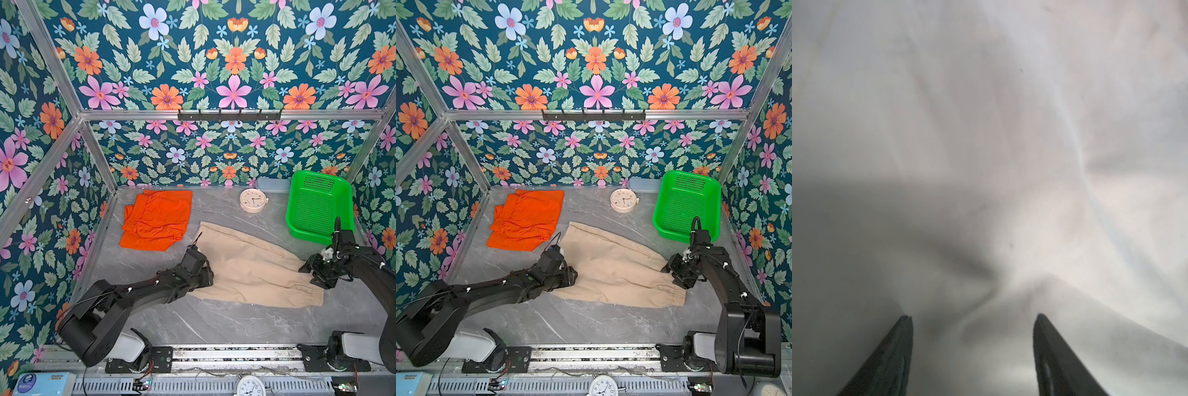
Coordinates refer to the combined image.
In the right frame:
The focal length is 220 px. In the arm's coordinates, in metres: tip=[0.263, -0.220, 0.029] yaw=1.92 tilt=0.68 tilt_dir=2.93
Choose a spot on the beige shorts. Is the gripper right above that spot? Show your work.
Beige shorts: pixel (1013, 137)
Spot straight below the gripper: (959, 315)
Error right in the picture ~ 0.027 m
Error up in the picture ~ 0.084 m
Picture right, in the arm's axes = (cos(yaw), sin(yaw)) = (cos(1.92), sin(1.92)) = (-0.342, 0.940)
Picture up, in the arm's axes = (-sin(yaw), cos(yaw)) = (-0.940, -0.342)
Move = error right * picture right + error up * picture up = 0.027 * (-0.342, 0.940) + 0.084 * (-0.940, -0.342) = (-0.088, -0.003) m
Target = tip + move = (0.263, -0.220) + (-0.088, -0.003) = (0.175, -0.223) m
Length of the move = sqrt((-0.088)**2 + (-0.003)**2) = 0.088 m
Lined up (within 0.02 m)? 0.088 >= 0.02, so no
